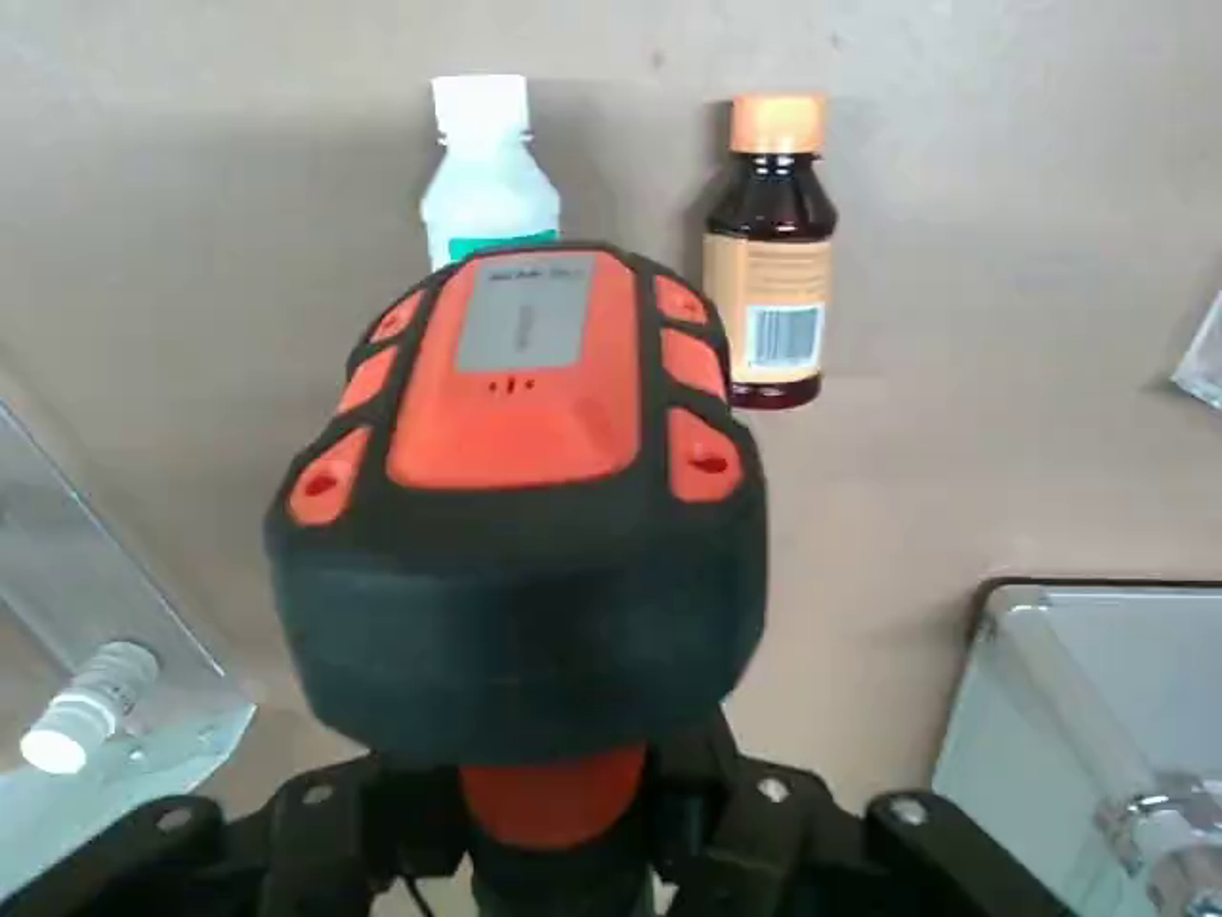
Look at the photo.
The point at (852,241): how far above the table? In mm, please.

about 0 millimeters

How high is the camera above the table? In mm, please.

about 276 millimeters

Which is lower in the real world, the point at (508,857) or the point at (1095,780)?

the point at (1095,780)

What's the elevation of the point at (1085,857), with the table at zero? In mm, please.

about 111 millimeters

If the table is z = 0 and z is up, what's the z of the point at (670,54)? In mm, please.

about 0 millimeters

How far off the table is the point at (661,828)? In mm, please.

about 202 millimeters

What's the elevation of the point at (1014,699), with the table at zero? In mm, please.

about 49 millimeters

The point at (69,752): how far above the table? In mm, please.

about 57 millimeters

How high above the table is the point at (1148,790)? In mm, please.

about 113 millimeters

